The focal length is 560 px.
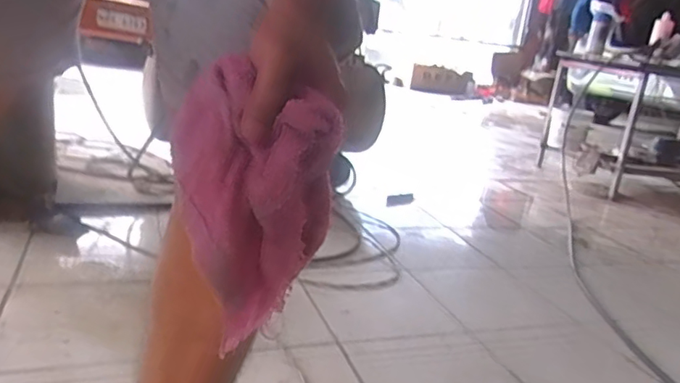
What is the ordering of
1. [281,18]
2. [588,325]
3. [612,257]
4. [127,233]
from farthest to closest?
[612,257] > [127,233] > [588,325] > [281,18]

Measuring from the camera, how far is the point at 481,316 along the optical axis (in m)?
1.361

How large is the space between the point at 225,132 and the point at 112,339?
2.674 ft

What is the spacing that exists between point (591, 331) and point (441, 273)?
392 mm

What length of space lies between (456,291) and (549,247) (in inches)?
23.14

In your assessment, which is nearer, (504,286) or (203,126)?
(203,126)

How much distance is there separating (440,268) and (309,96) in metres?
1.271

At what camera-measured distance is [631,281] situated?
6.123 ft

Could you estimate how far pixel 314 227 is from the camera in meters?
0.398

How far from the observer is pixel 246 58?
0.385 meters

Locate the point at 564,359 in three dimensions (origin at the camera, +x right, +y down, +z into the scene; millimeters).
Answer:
(499, 373, 1240)

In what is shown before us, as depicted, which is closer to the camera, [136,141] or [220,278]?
[220,278]

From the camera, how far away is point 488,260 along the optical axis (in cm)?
164.6

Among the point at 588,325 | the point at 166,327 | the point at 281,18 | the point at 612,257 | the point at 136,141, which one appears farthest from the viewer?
the point at 136,141

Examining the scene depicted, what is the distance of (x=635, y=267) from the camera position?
1898 mm

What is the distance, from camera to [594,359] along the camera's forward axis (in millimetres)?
1241

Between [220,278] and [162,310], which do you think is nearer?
[220,278]

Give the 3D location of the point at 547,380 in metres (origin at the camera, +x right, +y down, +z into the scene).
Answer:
(0.425, 0.386, 1.140)

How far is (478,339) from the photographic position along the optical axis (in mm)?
1222

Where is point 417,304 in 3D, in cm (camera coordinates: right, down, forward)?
(18.6, 27.1, 134.1)

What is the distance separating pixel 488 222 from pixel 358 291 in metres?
0.986

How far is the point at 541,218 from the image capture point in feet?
8.751
